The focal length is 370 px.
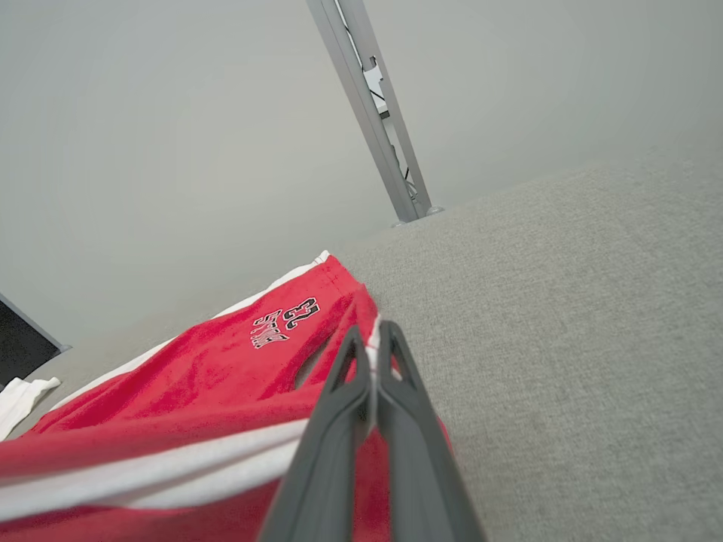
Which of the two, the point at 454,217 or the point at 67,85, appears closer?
the point at 454,217

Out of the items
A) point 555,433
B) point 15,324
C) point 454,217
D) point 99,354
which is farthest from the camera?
point 15,324

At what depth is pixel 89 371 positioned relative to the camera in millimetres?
424

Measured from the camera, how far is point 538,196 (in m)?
0.339

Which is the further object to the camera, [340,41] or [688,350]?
[340,41]

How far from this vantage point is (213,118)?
64.0 centimetres

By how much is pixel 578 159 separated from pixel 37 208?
1.028 meters

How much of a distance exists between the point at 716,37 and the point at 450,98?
370 millimetres

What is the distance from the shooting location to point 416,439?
0.216ft

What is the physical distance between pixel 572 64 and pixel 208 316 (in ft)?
1.987

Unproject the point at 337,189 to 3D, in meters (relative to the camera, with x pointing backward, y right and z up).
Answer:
(-0.691, -0.045, 0.147)

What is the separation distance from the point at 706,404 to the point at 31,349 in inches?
91.11

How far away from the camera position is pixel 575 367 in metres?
0.173

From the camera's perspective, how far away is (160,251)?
796mm

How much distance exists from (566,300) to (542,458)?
97 millimetres

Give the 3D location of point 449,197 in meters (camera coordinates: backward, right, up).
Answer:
(-0.686, 0.158, 0.132)

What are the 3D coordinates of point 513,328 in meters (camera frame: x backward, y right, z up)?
(-0.209, 0.086, -0.033)

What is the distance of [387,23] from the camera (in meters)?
0.552

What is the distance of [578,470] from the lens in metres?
0.138

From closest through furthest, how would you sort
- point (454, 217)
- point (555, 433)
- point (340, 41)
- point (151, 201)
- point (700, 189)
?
point (555, 433) < point (700, 189) < point (454, 217) < point (340, 41) < point (151, 201)

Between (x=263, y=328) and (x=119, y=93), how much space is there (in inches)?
22.19

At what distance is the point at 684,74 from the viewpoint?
538mm

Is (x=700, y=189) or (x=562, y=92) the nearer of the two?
(x=700, y=189)
